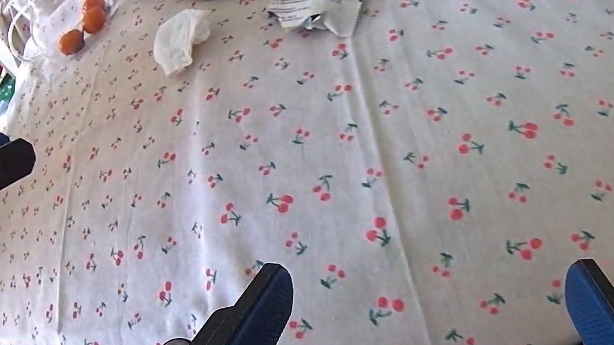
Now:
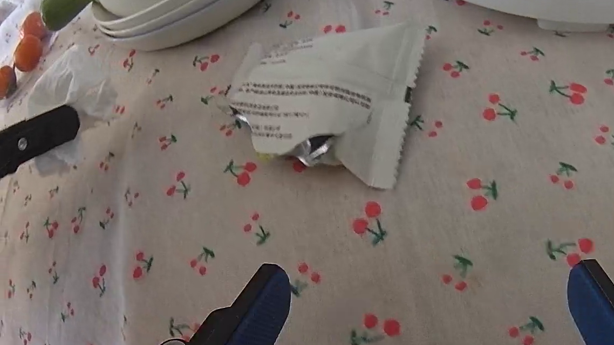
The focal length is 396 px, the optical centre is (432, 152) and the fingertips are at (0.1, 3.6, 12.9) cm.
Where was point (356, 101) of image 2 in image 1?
[334, 0]
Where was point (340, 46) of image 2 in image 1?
out of view
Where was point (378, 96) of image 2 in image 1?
out of view
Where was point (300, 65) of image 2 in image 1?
out of view
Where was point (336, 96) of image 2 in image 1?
out of view
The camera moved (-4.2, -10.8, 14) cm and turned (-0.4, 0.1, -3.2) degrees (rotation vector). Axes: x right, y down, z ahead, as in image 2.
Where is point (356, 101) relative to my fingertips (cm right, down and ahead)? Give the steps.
In image 1: (334, 0)
Lens distortion: too large to triangulate
Estimated depth: about 15.9 cm
Right of the camera = (x - centre x) * depth / focal length = (356 - 432) * 15.9 / 396 = -3.1 cm
Down from the camera = (y - centre y) * depth / focal length = (101 - 152) * 15.9 / 396 = -2.0 cm
Offset = (right, down, depth) - fingertips = (-3.1, -2.0, 15.9) - (0.1, 3.6, 12.9) = (-3.2, -5.6, 3.0) cm
Between the fingers? no
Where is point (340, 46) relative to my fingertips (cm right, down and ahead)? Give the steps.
In image 1: out of view, so can't triangulate
Estimated depth: about 16.7 cm
Right of the camera: about -4.1 cm
Down from the camera: about -4.7 cm
Offset = (right, down, depth) - fingertips = (-4.1, -4.7, 16.7) - (0.1, 3.6, 12.9) = (-4.2, -8.3, 3.8) cm
Between the fingers? no
